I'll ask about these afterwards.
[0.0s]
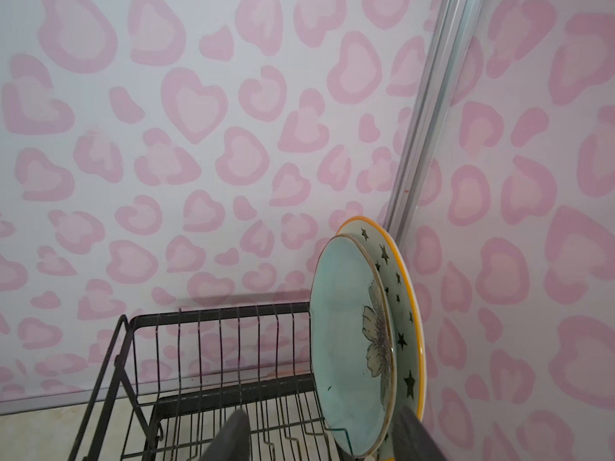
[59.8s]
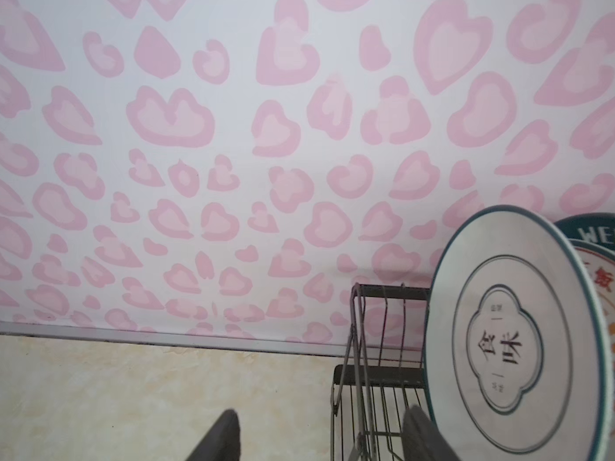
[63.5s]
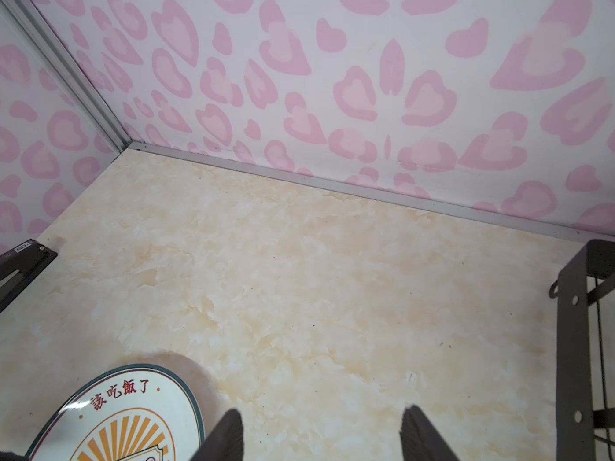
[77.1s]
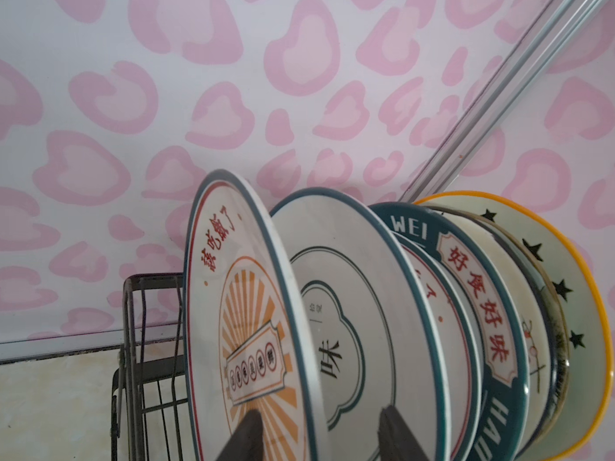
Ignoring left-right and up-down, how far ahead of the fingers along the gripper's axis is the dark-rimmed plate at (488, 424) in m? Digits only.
0.046
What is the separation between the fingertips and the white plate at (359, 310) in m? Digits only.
0.077
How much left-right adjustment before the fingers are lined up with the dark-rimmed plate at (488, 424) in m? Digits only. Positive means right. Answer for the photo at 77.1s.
0.097
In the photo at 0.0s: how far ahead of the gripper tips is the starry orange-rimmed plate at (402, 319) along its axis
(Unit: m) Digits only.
0.121
